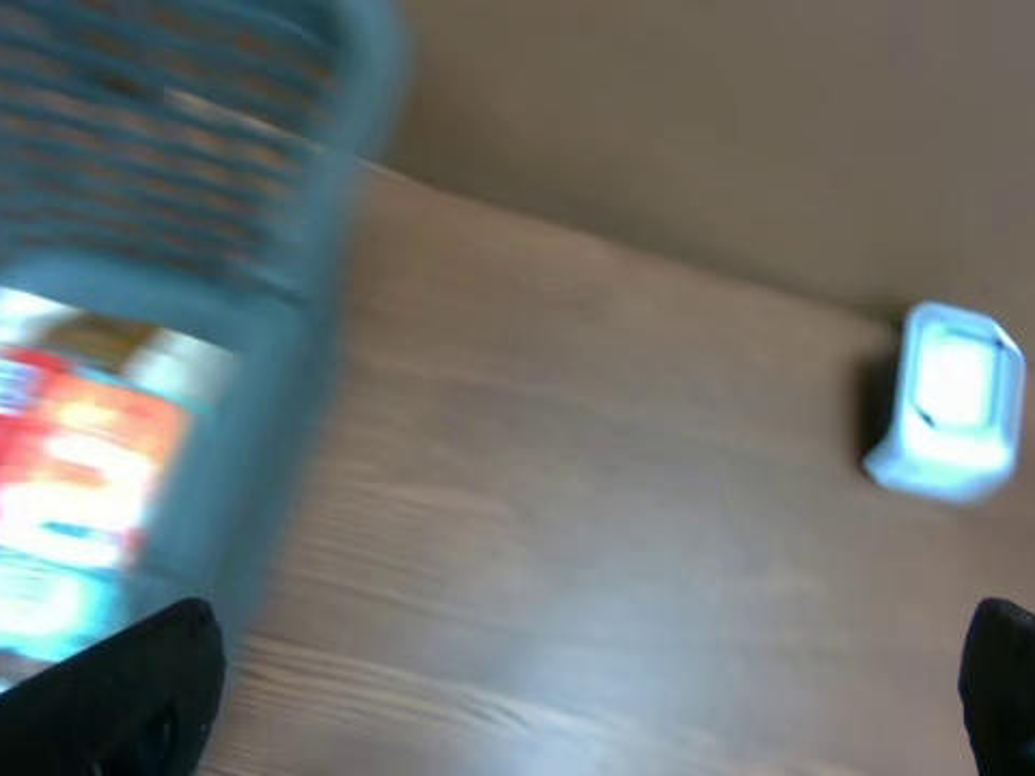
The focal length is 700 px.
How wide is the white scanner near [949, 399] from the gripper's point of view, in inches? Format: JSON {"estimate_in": 4}
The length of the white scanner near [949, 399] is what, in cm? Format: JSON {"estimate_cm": 15}
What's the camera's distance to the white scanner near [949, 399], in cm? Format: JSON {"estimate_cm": 52}
